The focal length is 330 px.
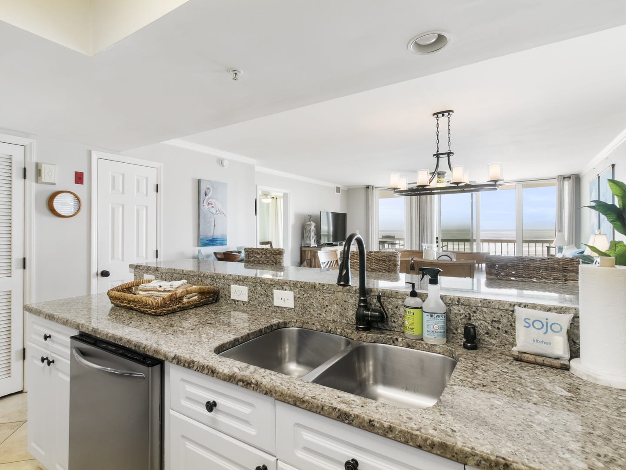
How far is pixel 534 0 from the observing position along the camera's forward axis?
1154 mm

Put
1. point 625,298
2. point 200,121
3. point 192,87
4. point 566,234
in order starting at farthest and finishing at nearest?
1. point 566,234
2. point 200,121
3. point 192,87
4. point 625,298

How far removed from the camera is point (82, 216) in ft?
10.2

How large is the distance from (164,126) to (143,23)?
1.33 m

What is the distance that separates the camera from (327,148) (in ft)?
15.1

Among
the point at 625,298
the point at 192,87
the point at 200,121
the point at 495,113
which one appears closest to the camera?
the point at 625,298

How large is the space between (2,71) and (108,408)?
1.76 m

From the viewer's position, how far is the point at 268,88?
1.90 meters

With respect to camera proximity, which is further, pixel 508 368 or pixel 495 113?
pixel 495 113

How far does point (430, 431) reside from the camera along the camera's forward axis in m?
0.66

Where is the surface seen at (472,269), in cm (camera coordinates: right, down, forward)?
(150, 32, 309)

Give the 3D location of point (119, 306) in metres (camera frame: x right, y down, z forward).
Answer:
(-1.05, 0.39, 1.77)

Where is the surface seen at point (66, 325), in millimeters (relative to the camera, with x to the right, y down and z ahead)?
(-1141, 418, 1502)

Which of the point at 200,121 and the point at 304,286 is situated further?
the point at 200,121

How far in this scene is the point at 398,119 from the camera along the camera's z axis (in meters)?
3.39

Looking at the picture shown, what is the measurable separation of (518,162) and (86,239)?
6.29 metres

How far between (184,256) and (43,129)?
1944 millimetres

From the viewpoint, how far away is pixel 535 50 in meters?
2.11

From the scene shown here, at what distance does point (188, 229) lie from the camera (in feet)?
13.6

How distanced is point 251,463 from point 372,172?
608 cm

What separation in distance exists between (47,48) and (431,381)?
2.13 m

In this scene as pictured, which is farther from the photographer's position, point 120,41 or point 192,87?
point 192,87

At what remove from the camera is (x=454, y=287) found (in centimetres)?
137
